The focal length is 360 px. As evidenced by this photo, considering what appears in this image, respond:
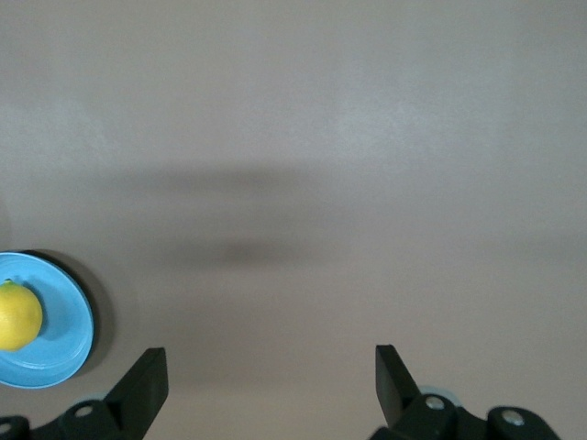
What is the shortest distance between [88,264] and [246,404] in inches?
11.75

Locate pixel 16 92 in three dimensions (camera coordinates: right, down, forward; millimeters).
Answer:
(-351, -163, 443)

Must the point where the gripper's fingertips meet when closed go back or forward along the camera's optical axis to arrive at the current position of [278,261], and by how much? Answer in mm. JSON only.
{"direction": "forward", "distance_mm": 305}

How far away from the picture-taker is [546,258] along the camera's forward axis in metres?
0.451

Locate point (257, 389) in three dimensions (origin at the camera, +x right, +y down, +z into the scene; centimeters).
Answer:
(-5.5, 24.1, 50.7)

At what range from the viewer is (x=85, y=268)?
48.4 cm

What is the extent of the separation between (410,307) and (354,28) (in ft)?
1.166

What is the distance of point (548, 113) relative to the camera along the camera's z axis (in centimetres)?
41.8

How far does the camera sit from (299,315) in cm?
48.2

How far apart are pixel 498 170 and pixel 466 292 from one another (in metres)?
0.161

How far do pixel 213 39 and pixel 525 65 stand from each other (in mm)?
367

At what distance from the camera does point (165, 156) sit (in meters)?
0.450

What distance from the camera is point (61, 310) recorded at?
1.605 ft

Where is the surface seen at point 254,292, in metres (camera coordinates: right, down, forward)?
(-0.055, 0.096, 0.479)

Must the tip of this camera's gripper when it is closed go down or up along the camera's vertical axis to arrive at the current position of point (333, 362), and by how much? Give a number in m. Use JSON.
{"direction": "down", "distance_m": 0.137}

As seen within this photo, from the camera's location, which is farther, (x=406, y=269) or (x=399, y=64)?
(x=406, y=269)

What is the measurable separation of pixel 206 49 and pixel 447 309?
44.9cm

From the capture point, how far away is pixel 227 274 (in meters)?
0.476

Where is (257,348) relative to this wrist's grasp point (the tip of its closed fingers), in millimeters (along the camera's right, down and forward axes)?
(-43, 118, 331)

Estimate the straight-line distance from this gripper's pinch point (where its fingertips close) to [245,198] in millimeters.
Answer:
309

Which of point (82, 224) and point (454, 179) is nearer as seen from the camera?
point (454, 179)

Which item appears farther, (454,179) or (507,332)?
(507,332)

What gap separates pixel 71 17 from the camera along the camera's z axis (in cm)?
42.3

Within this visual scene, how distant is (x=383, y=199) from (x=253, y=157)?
0.172 m

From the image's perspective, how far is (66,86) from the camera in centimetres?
43.9
